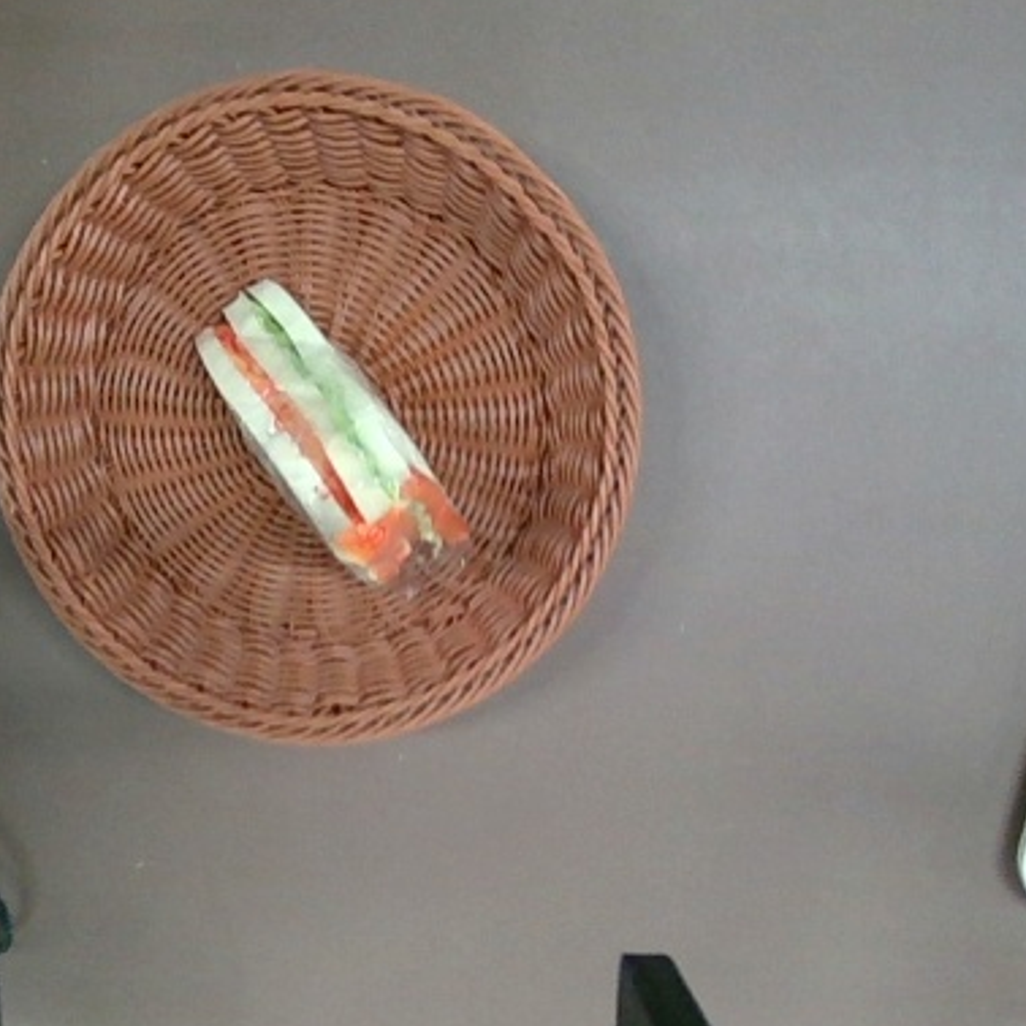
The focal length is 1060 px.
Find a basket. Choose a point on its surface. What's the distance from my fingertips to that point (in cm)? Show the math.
Where the fingertips would meet: pixel (317, 967), depth ≈ 16.3 cm
Basket: pixel (115, 620), depth ≈ 50.2 cm
Ahead = object depth − fingertip depth = 50.2 − 16.3 = 33.9 cm
Right of the fingertips ≈ -12.1 cm
Down from the fingertips ≈ -5.7 cm
Total distance = √(ahead² + right² + down²) = √(33.9² + (-12.1)² + (-5.7)²) = 36.4 cm
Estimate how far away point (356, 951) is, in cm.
58.7
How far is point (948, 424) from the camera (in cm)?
50.2
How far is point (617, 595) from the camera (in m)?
0.530
